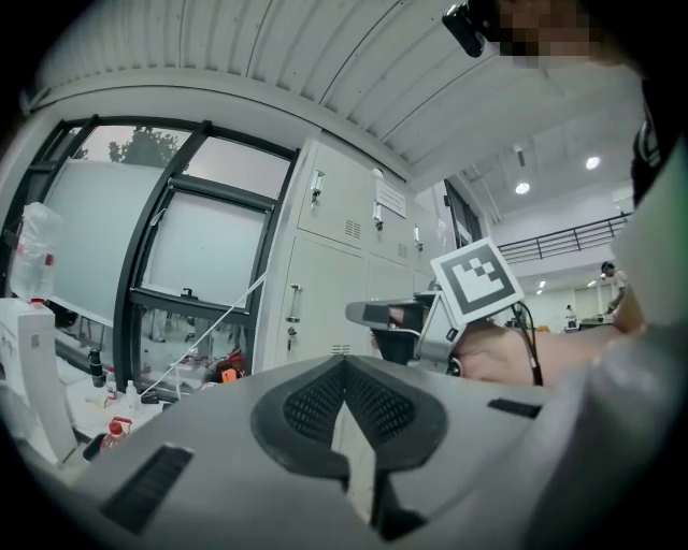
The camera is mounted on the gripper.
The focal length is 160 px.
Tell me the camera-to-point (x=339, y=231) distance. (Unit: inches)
22.8
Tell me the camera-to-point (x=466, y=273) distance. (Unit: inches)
4.8
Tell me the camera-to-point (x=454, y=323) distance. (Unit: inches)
4.5
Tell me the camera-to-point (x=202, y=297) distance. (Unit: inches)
34.0
